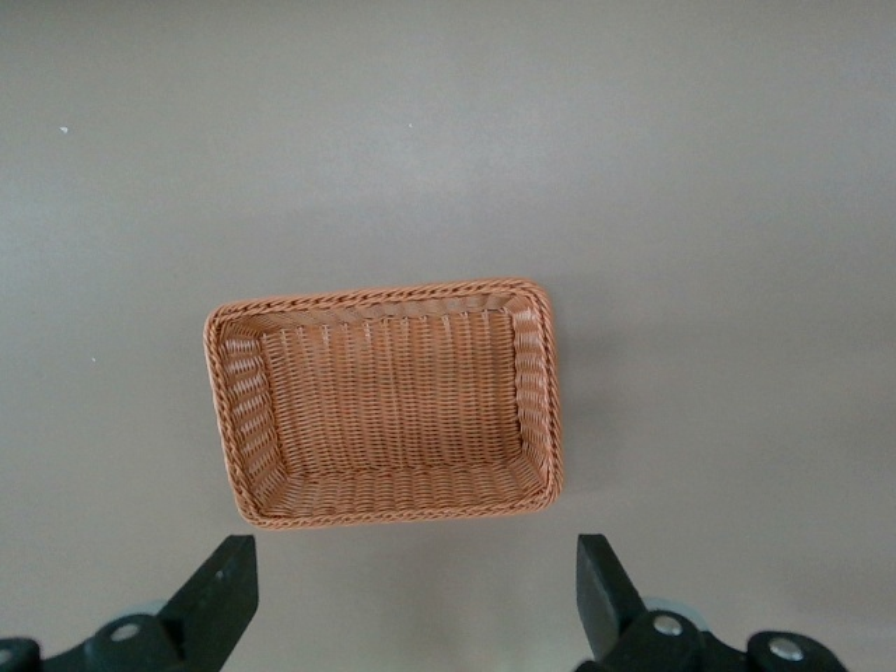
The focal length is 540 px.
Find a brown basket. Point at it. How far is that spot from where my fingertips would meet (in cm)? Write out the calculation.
Where the fingertips would meet: at (418, 547), depth ~ 16.4 cm
Brown basket: at (371, 405), depth ~ 59.9 cm
Forward = object depth - fingertip depth = 59.9 - 16.4 = 43.5 cm
Right of the fingertips ~ -7.9 cm
Down from the fingertips ~ 0.7 cm
Total distance = sqrt(forward**2 + right**2 + down**2) = sqrt(43.5**2 + (-7.9)**2 + 0.7**2) = 44.2 cm
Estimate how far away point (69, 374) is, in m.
0.597
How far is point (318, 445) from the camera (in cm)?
60.9
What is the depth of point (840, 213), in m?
0.547
